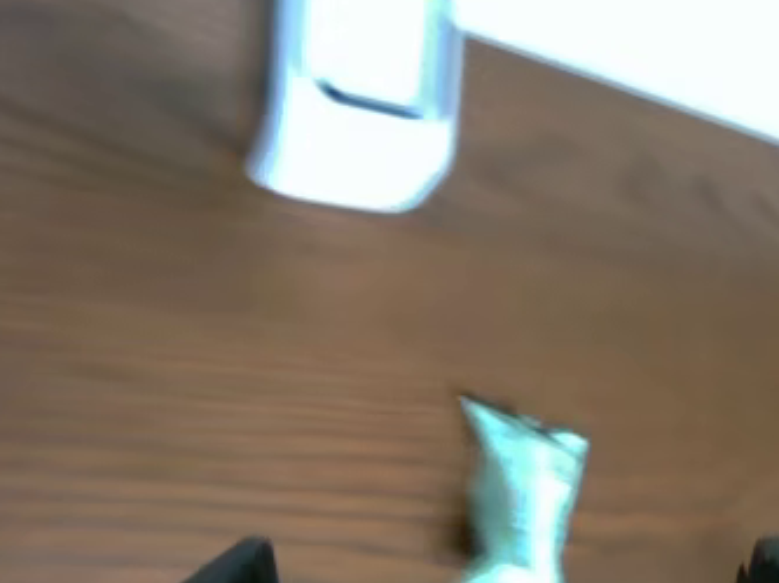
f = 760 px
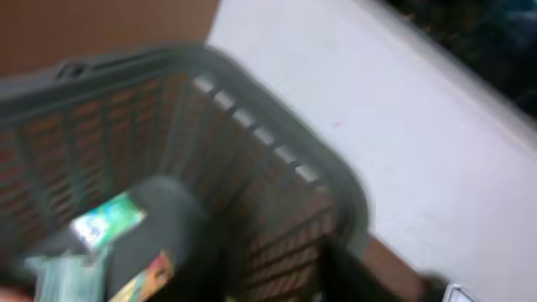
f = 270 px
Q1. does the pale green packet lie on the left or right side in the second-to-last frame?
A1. Right

